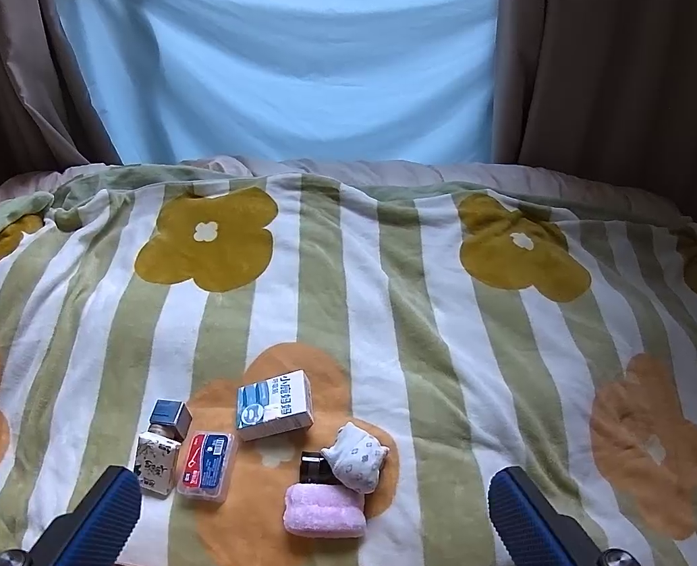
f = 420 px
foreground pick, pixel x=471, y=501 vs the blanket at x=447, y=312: pixel x=471, y=501
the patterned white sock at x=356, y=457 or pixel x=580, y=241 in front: the patterned white sock at x=356, y=457
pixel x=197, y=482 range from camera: 14 inches
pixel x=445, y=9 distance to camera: 30 inches
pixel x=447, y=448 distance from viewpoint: 16 inches
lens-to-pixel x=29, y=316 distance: 19 inches
